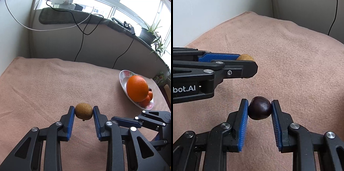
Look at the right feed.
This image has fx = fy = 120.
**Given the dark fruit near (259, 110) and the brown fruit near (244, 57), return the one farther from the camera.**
the brown fruit

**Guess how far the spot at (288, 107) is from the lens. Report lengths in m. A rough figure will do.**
around 0.16 meters

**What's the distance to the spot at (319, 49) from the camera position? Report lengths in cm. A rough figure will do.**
around 20 centimeters

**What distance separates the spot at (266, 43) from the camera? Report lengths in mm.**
around 238 millimeters

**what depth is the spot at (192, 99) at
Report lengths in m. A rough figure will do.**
around 0.07 meters

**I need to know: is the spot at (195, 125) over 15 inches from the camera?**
no

